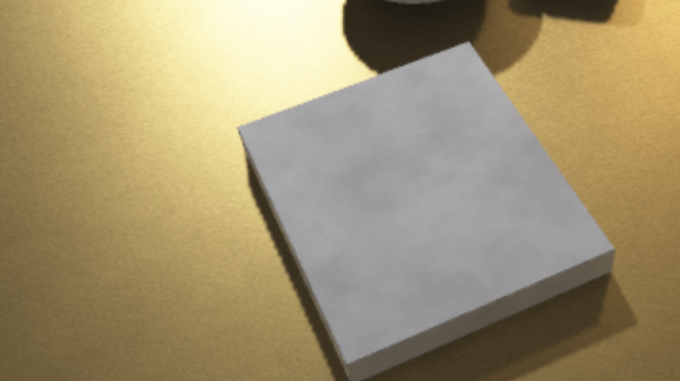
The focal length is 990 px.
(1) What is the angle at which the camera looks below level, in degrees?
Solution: Around 52 degrees.
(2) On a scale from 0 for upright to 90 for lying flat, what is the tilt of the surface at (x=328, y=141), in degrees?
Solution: Around 90 degrees.
